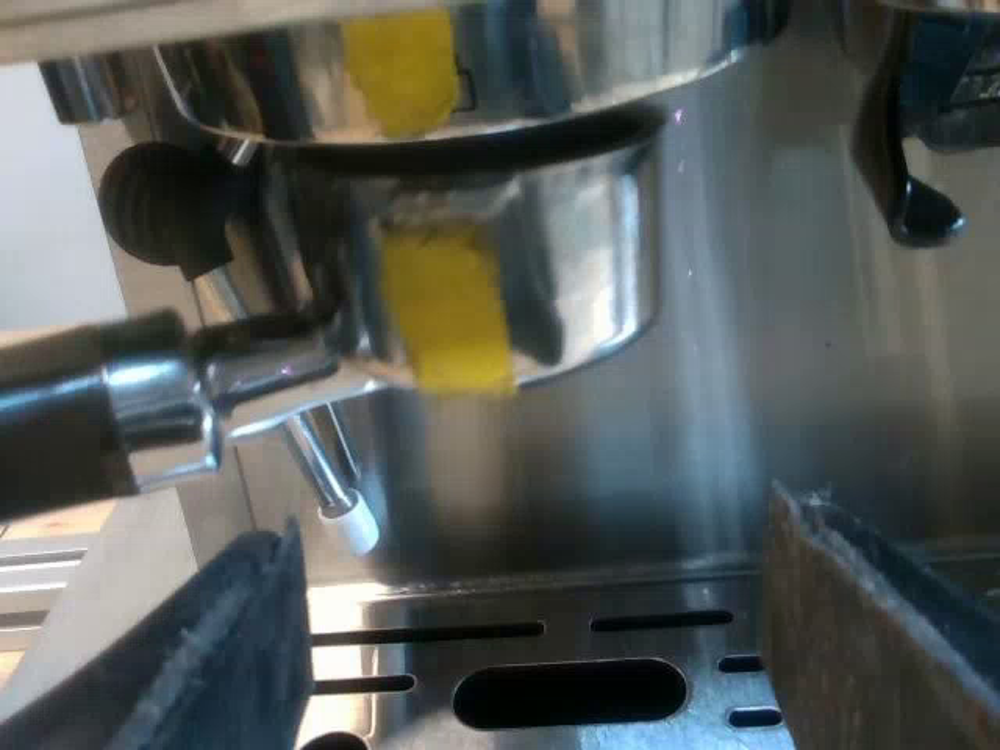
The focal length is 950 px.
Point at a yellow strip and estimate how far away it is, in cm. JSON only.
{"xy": [446, 321], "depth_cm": 14.2}
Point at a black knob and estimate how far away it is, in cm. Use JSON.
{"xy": [157, 203], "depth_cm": 20.3}
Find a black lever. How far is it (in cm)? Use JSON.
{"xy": [907, 188], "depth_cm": 14.2}
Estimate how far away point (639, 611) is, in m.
0.246
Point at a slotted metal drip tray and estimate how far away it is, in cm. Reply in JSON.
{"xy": [578, 688], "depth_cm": 23.0}
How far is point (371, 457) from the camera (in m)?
0.250
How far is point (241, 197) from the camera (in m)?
0.216
